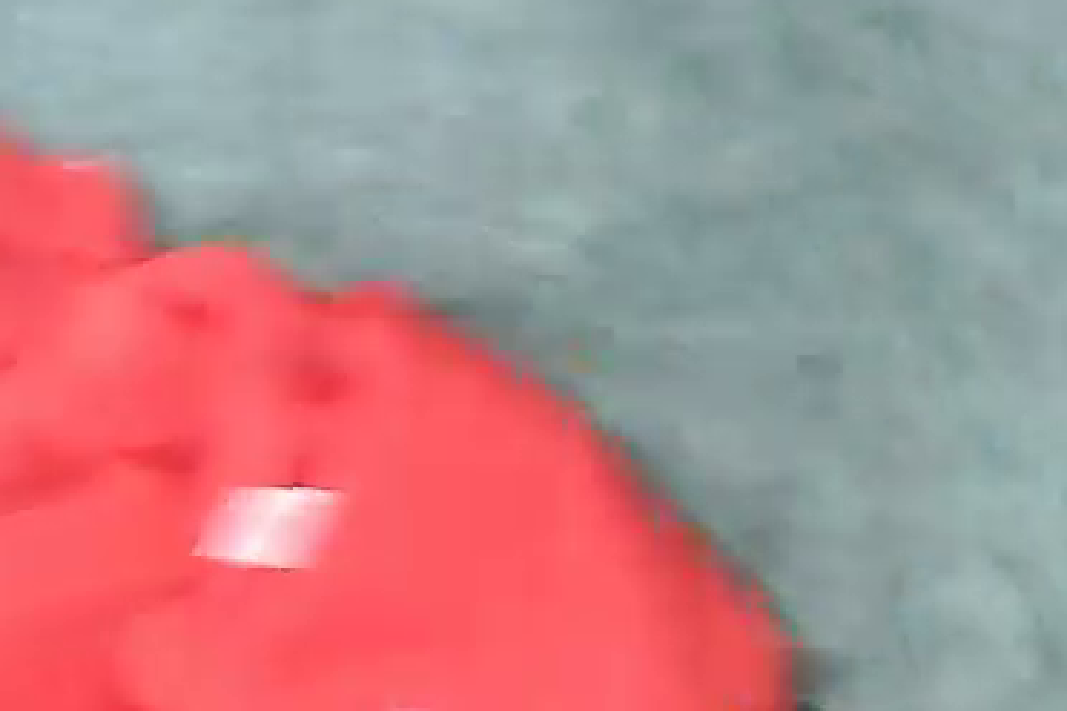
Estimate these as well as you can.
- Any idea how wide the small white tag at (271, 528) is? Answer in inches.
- 0.6 inches
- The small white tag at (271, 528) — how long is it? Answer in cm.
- 2.5 centimetres
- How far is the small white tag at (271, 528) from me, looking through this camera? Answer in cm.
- 26.4 centimetres
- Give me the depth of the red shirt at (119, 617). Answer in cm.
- 26.3 centimetres
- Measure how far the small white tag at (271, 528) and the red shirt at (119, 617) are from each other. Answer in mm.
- 35 millimetres
